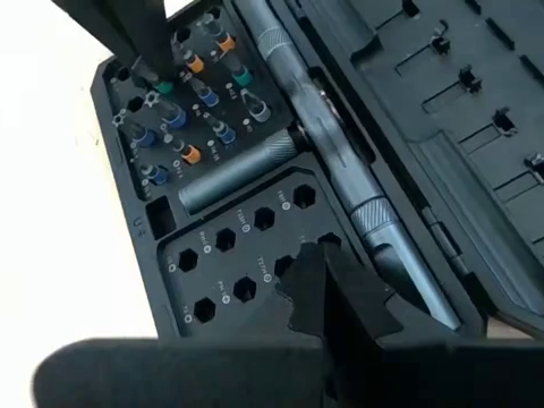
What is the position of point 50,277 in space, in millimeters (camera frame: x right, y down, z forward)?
(-89, 30, 153)

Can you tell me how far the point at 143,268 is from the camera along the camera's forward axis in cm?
13.7

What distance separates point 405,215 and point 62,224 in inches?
5.38

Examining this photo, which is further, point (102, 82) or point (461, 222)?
point (102, 82)

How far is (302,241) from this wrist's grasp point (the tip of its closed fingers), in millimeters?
14

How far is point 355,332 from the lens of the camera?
71 mm

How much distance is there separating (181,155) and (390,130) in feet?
0.25

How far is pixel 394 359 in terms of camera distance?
0.174ft

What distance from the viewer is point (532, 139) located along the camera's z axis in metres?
0.10

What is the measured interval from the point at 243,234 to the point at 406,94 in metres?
0.07

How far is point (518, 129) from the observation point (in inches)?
4.17

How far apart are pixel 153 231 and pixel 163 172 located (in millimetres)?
24

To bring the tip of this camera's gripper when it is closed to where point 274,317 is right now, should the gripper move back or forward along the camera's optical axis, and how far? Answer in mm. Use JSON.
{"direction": "back", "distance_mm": 44}

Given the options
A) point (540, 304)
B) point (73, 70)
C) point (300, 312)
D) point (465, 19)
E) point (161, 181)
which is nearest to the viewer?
point (300, 312)

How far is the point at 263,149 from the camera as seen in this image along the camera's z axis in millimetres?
128

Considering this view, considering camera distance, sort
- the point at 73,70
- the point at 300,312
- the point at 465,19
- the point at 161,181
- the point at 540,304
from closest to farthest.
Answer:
1. the point at 300,312
2. the point at 540,304
3. the point at 465,19
4. the point at 161,181
5. the point at 73,70

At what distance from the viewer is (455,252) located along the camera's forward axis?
0.10 m

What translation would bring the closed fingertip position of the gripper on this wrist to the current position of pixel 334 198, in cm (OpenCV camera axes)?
(0.4, -2.1, 1.1)

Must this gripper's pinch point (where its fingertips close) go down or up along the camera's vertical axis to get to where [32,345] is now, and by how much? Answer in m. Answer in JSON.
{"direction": "down", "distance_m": 0.035}

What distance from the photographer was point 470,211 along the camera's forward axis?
0.11 m

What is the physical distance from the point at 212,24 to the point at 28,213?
0.378 ft

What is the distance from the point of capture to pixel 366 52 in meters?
0.13

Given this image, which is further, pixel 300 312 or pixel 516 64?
pixel 516 64

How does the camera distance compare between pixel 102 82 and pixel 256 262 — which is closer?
pixel 256 262

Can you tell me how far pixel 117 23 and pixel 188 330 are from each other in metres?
0.11

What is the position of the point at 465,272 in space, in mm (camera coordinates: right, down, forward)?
(55, 19, 101)

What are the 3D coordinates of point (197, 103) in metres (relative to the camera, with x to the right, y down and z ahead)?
(-0.030, -0.040, 0.149)
